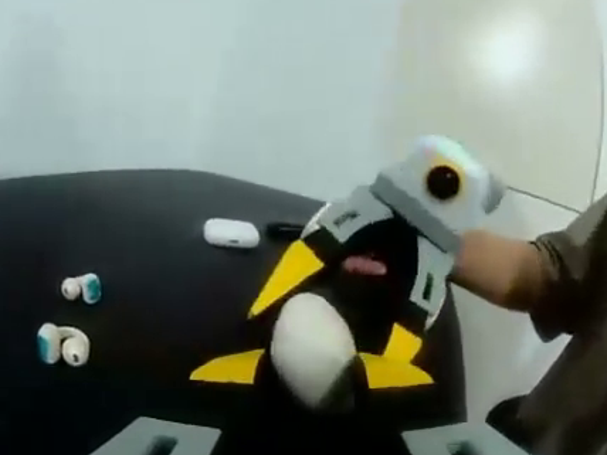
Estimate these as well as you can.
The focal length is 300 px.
**Question:** For this image, determine the depth of point (192, 285).
A: 17.4 inches B: 36.8 inches C: 8.2 inches
**Answer:** C

**Question:** Find the depth of point (352, 309).
A: 8.8 inches B: 4.4 inches
**Answer:** A

**Question:** Find how much deeper point (141, 108) is than point (236, 393) in this image.
A: 31.9 inches B: 21.0 inches
**Answer:** B

**Question:** Need the camera-distance difference: point (280, 112) minus point (402, 318).
A: 13.7 inches B: 8.0 inches C: 23.5 inches
**Answer:** C

**Question:** How far do you reckon point (236, 393) is from point (192, 285)?
A: 2.9 inches B: 5.8 inches
**Answer:** B

**Question:** What's the distance to point (210, 355) from the camera position?
A: 1.3 inches B: 2.7 inches C: 5.6 inches D: 11.9 inches
**Answer:** C

